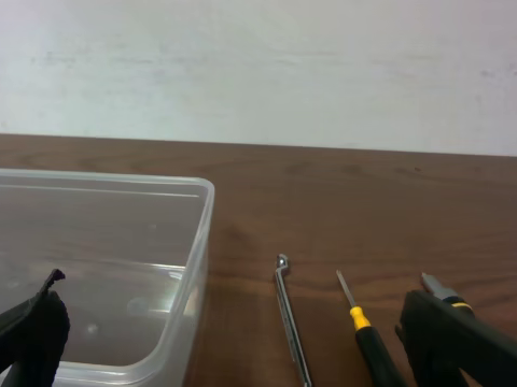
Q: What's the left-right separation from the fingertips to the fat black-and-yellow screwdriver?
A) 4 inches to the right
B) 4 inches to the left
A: A
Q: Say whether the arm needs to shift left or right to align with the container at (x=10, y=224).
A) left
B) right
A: A
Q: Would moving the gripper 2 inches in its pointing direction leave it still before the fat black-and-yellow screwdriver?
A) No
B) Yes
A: B
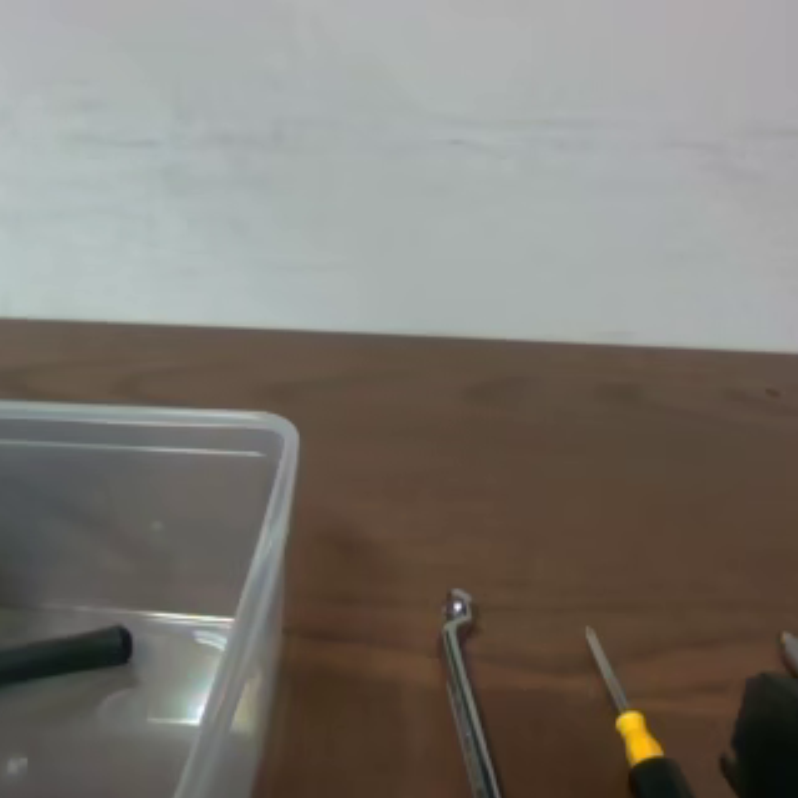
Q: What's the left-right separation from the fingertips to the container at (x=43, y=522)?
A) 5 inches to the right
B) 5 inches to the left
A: B
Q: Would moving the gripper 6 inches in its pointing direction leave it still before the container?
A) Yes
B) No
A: A
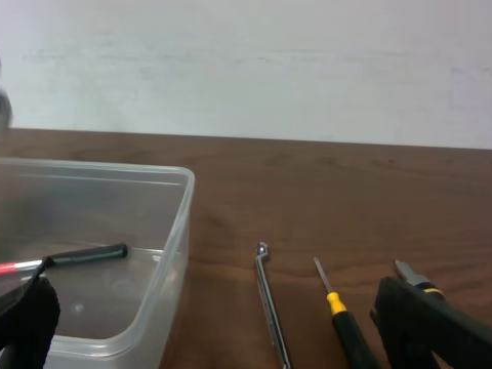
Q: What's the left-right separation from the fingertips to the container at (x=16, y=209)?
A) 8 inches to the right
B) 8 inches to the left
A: B
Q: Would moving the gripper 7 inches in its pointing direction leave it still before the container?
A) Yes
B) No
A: A
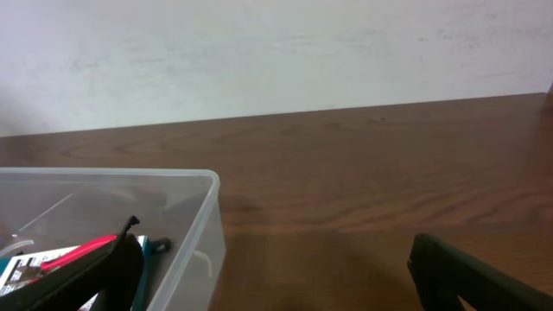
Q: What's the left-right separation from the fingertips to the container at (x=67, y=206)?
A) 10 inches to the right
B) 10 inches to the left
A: B
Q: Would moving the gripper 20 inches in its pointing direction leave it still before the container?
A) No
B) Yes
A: A
